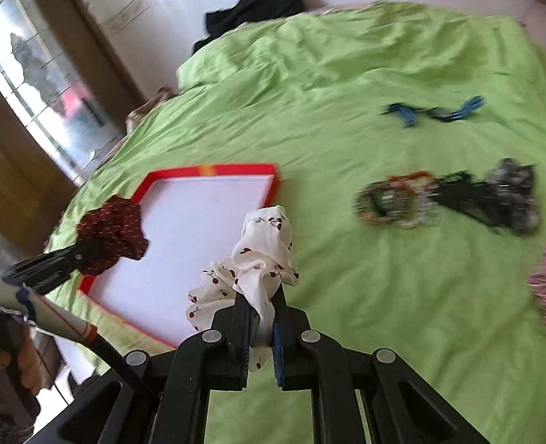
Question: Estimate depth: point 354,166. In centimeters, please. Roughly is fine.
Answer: 33 centimeters.

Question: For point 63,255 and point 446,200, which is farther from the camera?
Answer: Point 446,200.

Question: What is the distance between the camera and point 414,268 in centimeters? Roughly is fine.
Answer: 22 centimeters.

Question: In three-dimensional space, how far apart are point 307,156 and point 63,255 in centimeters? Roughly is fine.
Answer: 34 centimeters.

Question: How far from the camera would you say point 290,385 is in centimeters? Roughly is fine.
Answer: 6 centimeters.

